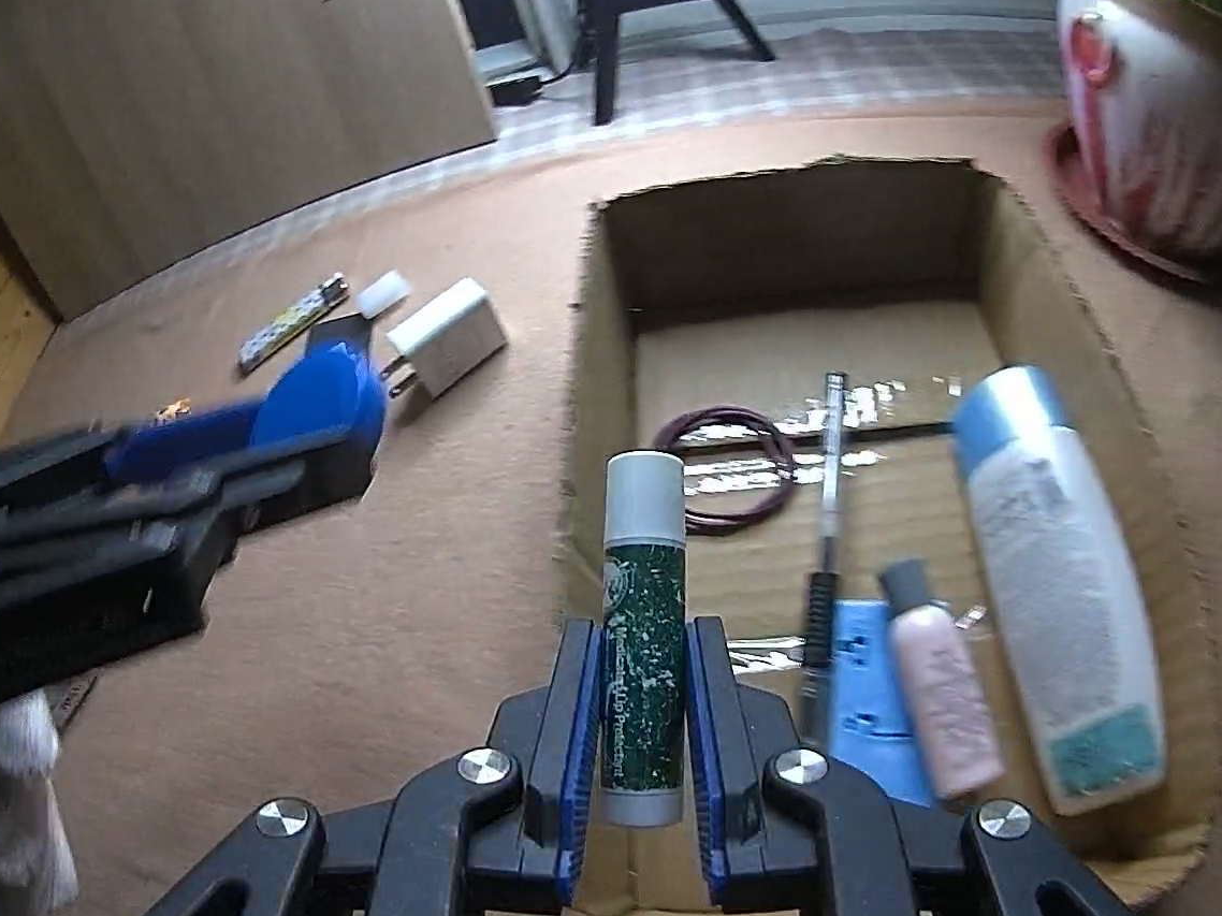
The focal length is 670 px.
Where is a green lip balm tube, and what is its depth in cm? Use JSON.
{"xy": [640, 637], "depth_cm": 11.5}
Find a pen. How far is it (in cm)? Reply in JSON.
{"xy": [826, 518], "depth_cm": 22.4}
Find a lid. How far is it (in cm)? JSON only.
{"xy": [384, 294], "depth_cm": 34.8}
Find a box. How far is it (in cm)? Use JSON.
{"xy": [599, 390], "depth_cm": 22.8}
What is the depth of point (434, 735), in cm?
22.2
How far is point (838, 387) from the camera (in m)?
0.24
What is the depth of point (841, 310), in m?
0.27
